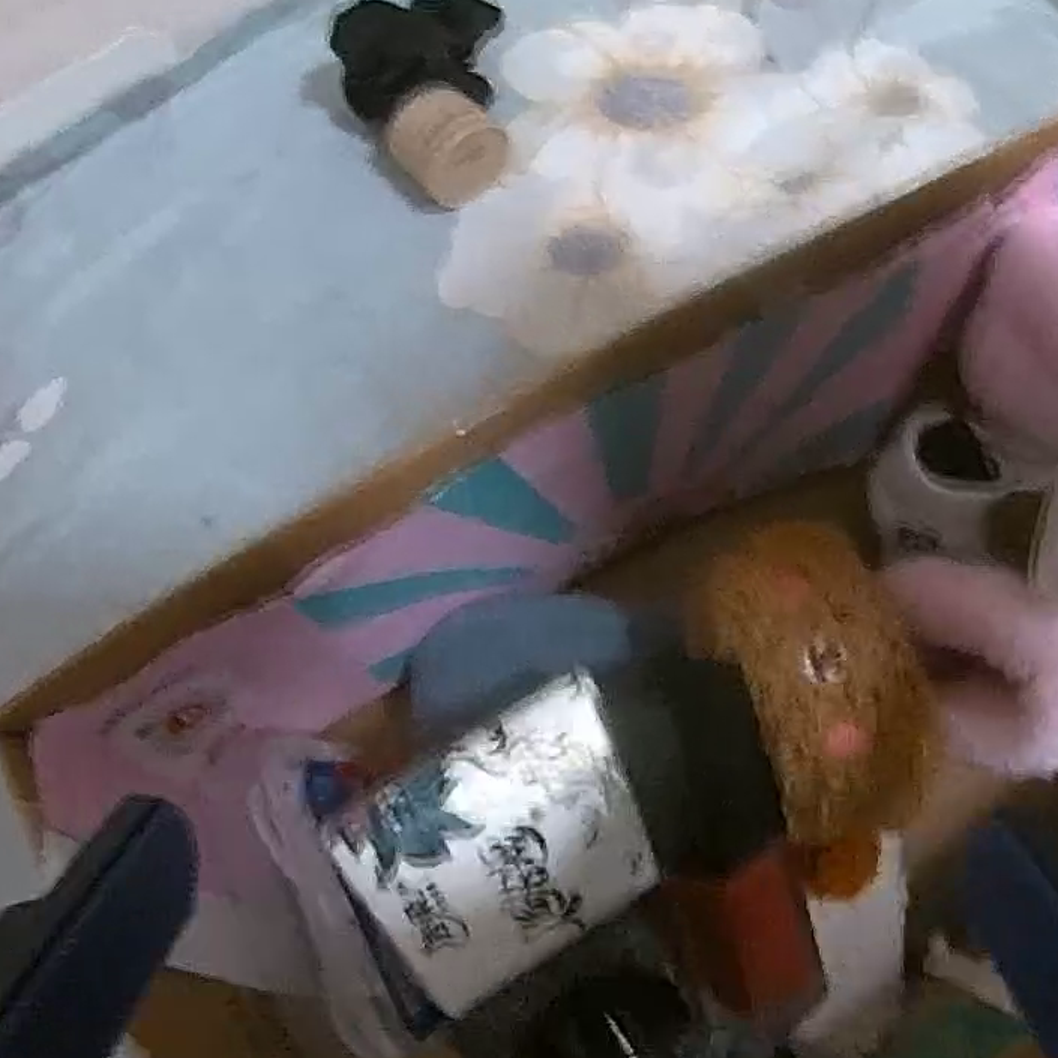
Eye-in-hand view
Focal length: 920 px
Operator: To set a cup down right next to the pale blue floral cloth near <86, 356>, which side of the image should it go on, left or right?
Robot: Left
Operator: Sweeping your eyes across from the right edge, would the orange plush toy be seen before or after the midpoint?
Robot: Before
